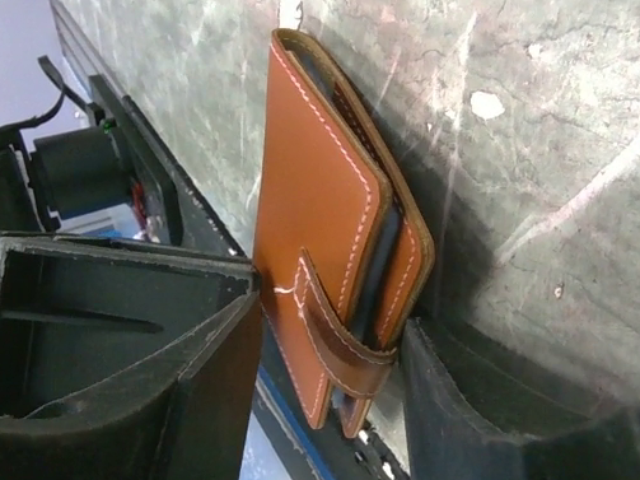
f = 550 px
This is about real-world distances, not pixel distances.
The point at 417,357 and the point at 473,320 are 1.4 inches apart.
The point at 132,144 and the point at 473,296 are 13.1 inches apart.
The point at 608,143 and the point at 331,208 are 2.7 inches apart.
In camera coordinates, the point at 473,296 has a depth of 4.9 inches.
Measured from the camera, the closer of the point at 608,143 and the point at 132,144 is the point at 608,143.
